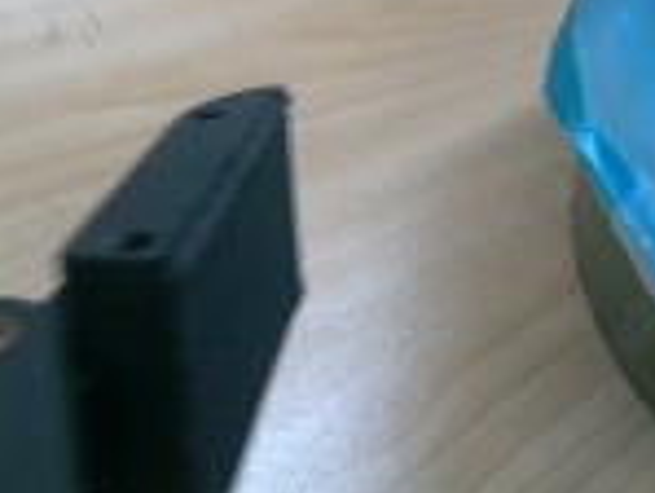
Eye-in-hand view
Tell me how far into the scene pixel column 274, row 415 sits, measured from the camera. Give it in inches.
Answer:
About 8.3 inches from the camera.
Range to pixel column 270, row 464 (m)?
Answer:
0.205 metres or so.
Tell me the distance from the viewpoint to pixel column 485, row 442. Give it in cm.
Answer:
That's 21.2 centimetres.
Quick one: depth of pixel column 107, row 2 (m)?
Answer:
Maybe 0.272 metres.
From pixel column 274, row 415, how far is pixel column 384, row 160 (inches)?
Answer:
It comes to 3.0 inches.
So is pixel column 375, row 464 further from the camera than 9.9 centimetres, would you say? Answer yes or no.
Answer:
yes
